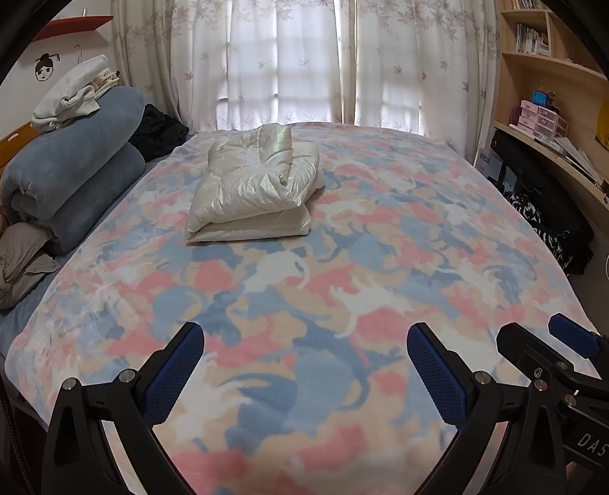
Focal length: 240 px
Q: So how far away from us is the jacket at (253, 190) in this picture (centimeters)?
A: 45.4 cm
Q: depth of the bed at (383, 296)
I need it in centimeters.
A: 40.6 cm
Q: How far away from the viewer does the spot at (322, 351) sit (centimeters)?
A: 32.6 cm
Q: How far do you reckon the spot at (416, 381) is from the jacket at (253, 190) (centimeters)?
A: 42.9 cm
